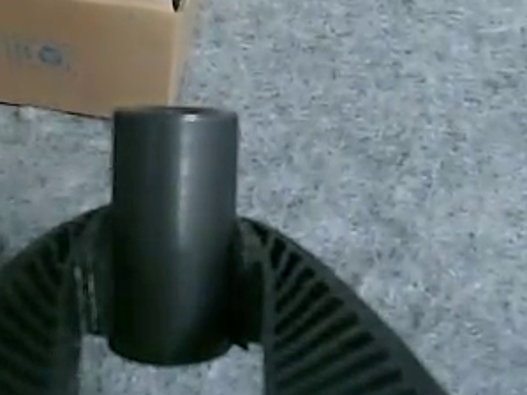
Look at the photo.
Suppose a sheet of paper hides the photo's left half. Would most of the smooth black tubular sleeve @ x=171, y=214 be hidden?
Answer:
yes
If the smooth black tubular sleeve @ x=171, y=214 were slid sideways to the nearer side edge of the photo, which edge would it reach, left or right?
Answer:
left
